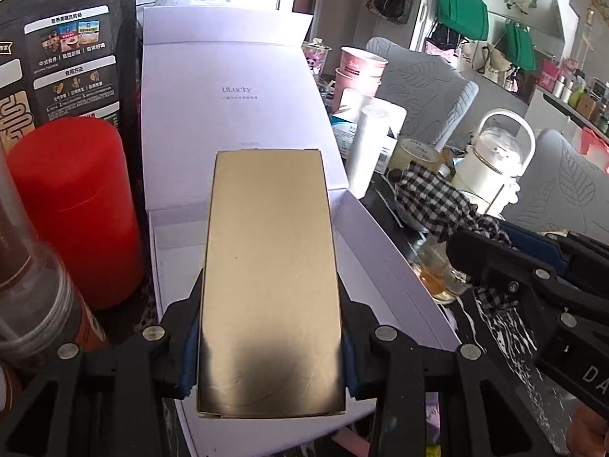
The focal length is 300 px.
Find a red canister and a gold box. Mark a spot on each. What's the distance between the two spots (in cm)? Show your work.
Red canister: at (68, 166), depth ~ 15.8 cm
Gold box: at (268, 346), depth ~ 8.1 cm
Gap in the image plane ~ 14.3 cm
Depth gap = 15.8 - 8.1 = 7.7 cm
Distance = sqrt(gap in the image plane**2 + depth gap**2) = sqrt(14.3**2 + 7.7**2) = 16.2 cm
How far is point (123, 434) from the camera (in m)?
0.041
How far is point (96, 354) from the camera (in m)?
0.068
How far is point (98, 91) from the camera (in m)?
0.238
